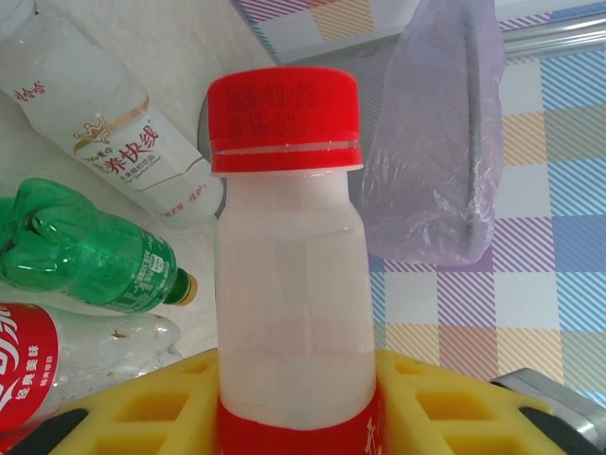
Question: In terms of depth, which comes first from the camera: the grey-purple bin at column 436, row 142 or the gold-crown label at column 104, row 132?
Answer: the gold-crown label

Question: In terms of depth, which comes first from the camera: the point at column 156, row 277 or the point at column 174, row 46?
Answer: the point at column 156, row 277

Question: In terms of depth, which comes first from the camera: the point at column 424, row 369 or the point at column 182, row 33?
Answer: the point at column 424, row 369

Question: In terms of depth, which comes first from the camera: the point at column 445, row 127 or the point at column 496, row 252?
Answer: the point at column 445, row 127

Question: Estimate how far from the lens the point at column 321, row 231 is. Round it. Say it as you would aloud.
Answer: seven centimetres

